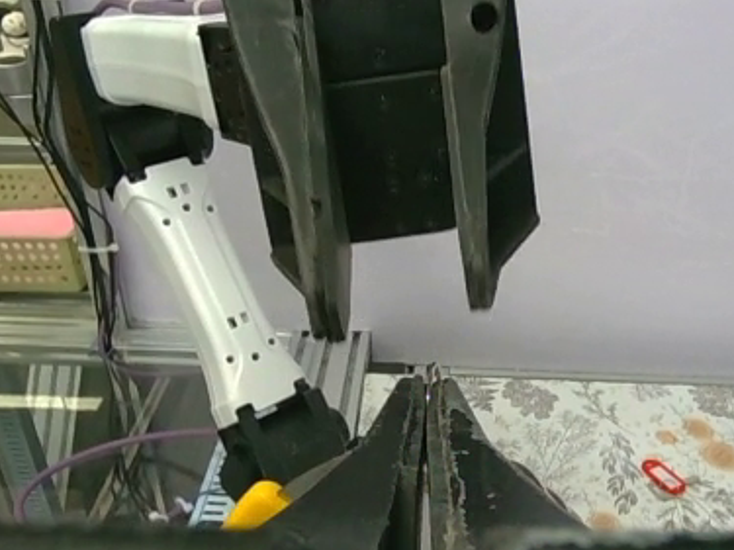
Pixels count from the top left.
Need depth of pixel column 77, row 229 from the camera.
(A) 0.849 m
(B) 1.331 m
A
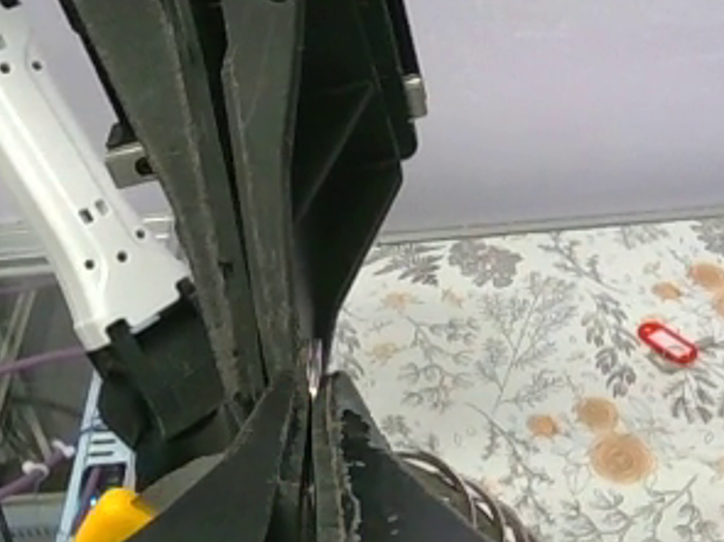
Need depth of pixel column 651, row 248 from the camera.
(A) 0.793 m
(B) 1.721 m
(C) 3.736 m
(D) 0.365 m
A
